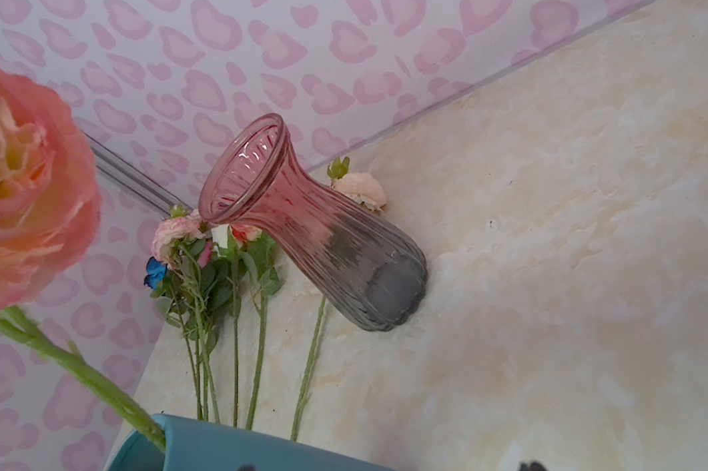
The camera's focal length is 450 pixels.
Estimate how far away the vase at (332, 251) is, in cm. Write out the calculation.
True size ≈ 22.5 cm
Edges: (224, 151), (405, 320)
Size in pixels = sqrt((405 - 224)^2 + (320 - 151)^2) = 248 px
Depth = focal length * true size / size in pixels = 450 * 22.5 / 248 = 40.8 cm
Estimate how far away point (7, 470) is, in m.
0.664
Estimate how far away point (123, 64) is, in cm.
69.5
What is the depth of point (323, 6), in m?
0.577
